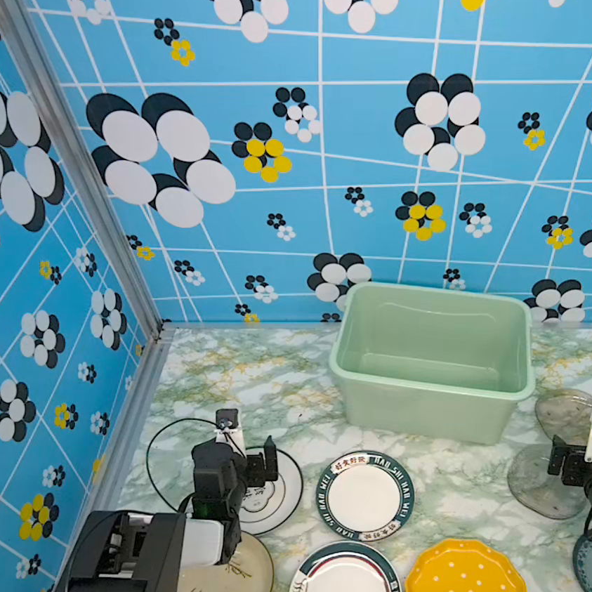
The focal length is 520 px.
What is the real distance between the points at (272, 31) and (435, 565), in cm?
89.2
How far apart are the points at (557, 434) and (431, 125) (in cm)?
63.5
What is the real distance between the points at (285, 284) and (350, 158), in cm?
33.5
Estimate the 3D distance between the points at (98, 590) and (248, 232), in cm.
78.7
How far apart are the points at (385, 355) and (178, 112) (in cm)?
61.8
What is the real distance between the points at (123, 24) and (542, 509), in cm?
105.0
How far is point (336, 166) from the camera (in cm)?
96.8
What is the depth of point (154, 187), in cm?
99.3
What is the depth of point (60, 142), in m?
0.89
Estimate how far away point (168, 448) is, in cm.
102.6
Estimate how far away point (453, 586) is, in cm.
84.3
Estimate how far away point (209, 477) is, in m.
0.72
